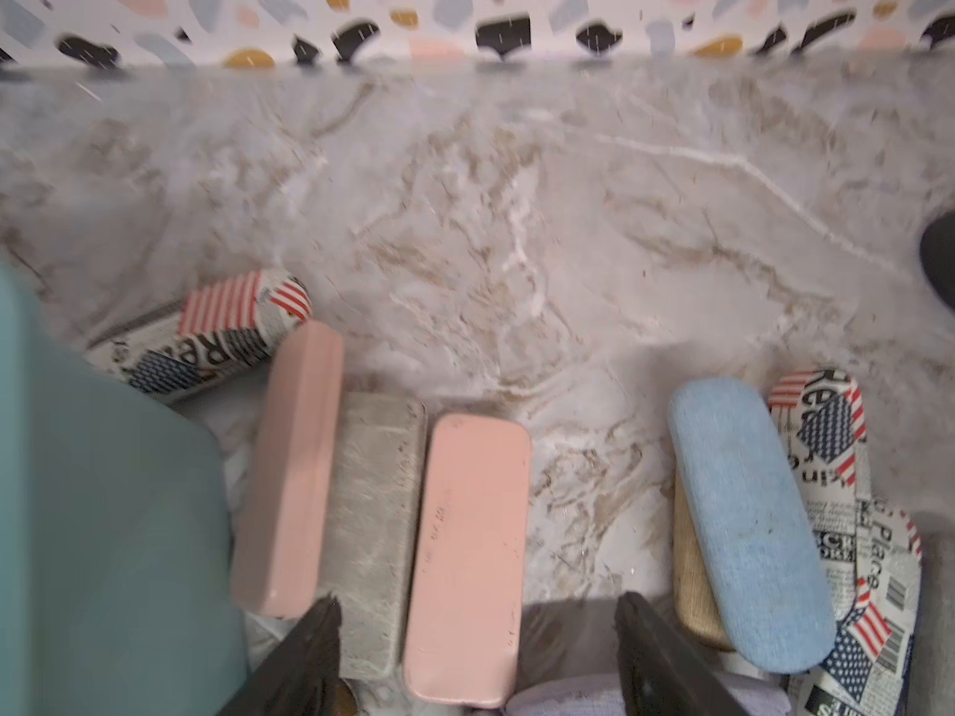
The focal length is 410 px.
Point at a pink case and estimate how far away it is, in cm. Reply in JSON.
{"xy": [468, 565], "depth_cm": 25.7}
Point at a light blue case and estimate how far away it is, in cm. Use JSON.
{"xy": [755, 535], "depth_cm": 23.6}
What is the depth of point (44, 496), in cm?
13.2
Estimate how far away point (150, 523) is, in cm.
18.8
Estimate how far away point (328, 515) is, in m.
0.258
